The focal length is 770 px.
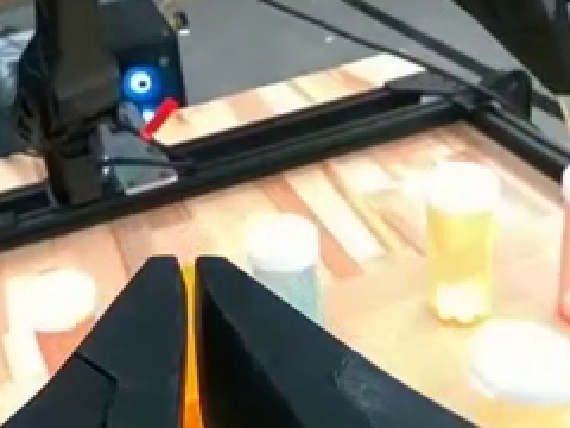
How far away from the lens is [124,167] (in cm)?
70.4

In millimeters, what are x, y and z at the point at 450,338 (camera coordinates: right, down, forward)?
(61, 48, 322)

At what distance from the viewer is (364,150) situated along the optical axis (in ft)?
2.457

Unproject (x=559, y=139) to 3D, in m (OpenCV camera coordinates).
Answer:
(0.226, -0.065, 0.707)

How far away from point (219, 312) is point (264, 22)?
11.444 feet

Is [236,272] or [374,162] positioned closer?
[236,272]

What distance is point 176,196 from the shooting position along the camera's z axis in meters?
0.699

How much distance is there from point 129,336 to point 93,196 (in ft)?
2.034

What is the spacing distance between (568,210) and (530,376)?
0.096 m

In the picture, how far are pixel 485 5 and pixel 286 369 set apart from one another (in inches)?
10.28

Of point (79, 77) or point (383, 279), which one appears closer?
point (383, 279)

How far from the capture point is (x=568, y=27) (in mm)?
306

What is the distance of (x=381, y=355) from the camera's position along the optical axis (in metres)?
0.316

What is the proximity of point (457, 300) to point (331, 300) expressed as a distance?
2.01 inches

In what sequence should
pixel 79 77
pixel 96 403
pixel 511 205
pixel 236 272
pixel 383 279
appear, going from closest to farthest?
pixel 96 403, pixel 236 272, pixel 383 279, pixel 79 77, pixel 511 205

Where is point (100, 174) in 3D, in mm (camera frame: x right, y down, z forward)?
(-166, -35, 682)

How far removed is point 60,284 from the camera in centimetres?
27.0

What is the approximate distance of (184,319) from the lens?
86 millimetres

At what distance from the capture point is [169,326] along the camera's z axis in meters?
0.081

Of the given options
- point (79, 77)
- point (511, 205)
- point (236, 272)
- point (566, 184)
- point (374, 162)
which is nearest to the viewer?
point (236, 272)

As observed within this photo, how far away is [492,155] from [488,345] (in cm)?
51.0

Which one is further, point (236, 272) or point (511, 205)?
point (511, 205)

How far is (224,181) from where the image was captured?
711 mm
